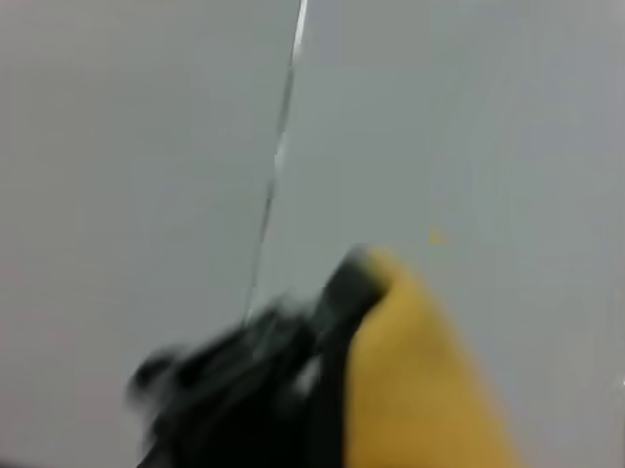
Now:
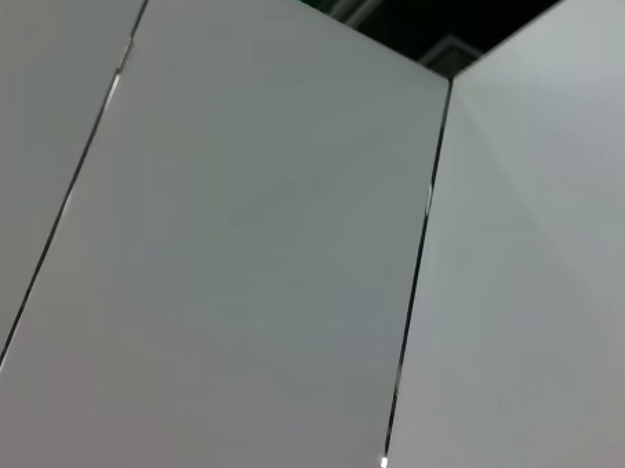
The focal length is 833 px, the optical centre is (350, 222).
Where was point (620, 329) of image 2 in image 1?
out of view
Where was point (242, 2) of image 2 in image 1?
out of view
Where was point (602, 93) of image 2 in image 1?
out of view
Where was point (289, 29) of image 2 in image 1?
out of view
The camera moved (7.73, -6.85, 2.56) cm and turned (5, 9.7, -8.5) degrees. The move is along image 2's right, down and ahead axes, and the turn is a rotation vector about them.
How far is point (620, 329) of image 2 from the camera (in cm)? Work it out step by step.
Same point in image 1: out of view, so can't triangulate
Estimated depth ≈ 67.7 cm
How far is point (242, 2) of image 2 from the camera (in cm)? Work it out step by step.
Same point in image 1: out of view, so can't triangulate
Estimated depth ≈ 100.0 cm
